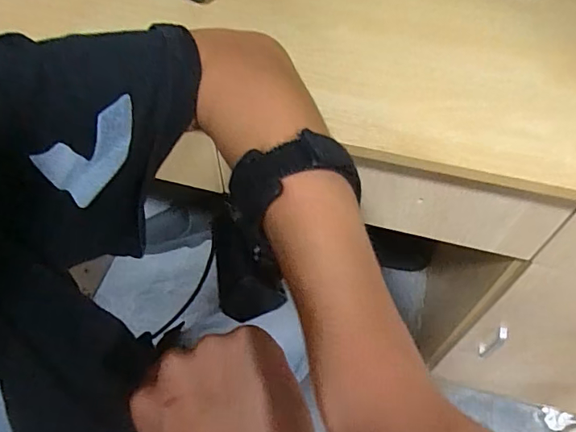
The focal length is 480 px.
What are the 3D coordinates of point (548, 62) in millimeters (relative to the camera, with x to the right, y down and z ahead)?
(291, -172, 531)

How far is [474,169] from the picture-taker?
1.477ft

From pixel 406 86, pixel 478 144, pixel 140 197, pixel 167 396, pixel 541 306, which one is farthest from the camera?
pixel 541 306

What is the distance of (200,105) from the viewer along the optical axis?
283 millimetres

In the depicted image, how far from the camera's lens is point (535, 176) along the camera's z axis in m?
0.45

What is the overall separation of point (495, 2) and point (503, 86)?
0.520 feet

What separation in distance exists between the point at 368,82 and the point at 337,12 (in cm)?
14.4

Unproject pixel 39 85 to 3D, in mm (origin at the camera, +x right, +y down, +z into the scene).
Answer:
(-135, -71, 257)

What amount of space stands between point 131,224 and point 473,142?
0.33m

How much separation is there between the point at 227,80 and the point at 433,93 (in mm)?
294

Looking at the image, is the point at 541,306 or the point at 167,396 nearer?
the point at 167,396

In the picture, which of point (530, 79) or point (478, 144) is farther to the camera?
point (530, 79)

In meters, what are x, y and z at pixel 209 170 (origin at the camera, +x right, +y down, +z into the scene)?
(-0.101, -0.058, 0.611)

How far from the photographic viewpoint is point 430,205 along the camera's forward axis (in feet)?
1.79

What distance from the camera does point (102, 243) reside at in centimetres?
34.8

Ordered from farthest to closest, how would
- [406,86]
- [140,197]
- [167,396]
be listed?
[406,86] > [140,197] > [167,396]

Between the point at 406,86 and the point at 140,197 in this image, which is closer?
the point at 140,197

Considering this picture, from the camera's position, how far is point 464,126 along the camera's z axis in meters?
0.47

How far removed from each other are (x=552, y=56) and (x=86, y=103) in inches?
19.87

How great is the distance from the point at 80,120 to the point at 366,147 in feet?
0.90

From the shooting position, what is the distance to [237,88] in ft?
0.92

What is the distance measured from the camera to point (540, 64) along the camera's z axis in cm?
53.0

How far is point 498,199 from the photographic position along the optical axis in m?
0.51
